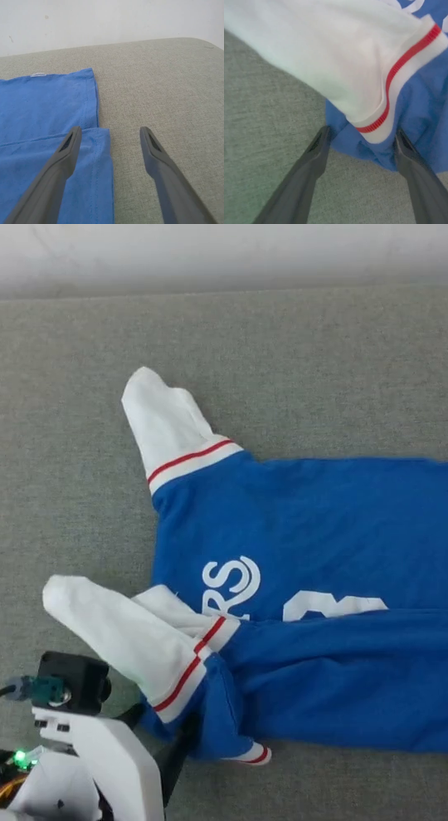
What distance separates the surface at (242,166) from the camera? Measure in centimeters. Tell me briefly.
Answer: Approximately 9.3 cm.
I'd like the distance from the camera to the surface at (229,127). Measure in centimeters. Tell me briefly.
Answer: About 9.1 cm.
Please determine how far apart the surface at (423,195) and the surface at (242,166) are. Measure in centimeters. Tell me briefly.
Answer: 9.2 cm or so.
